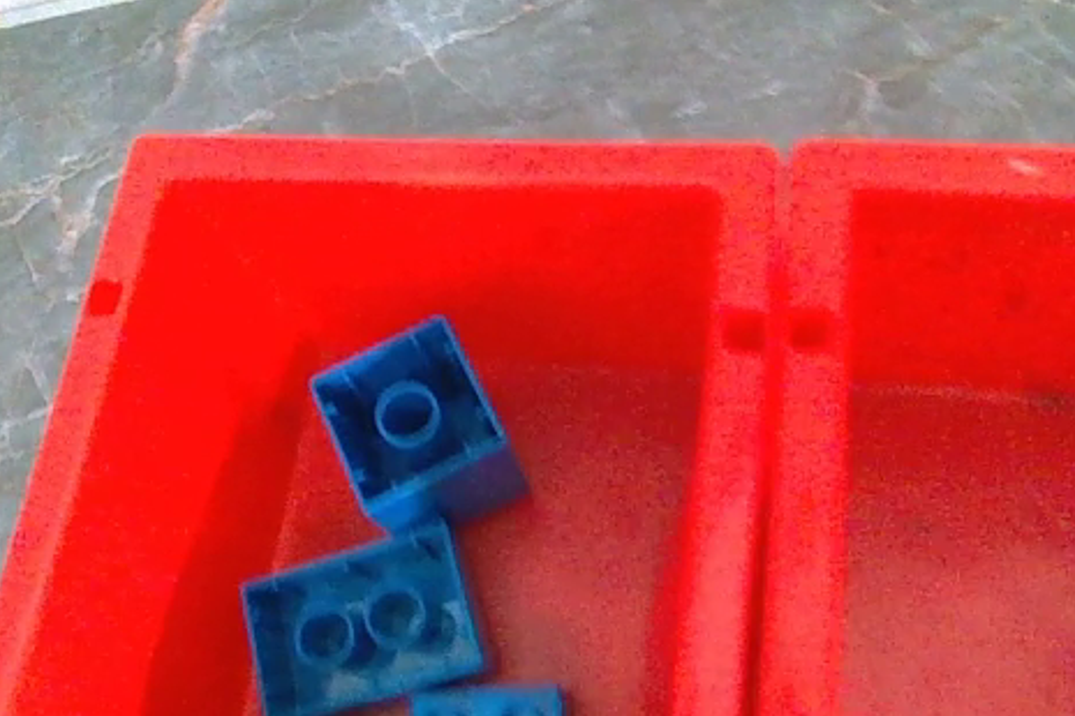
Would a person facing the camera need to reach to their left to get the red plastic tray at pixel (1002,617)? Answer: yes
Pushed sideways the short way to the frame's border, which border does the red plastic tray at pixel (1002,617) hit, left or right? Answer: right
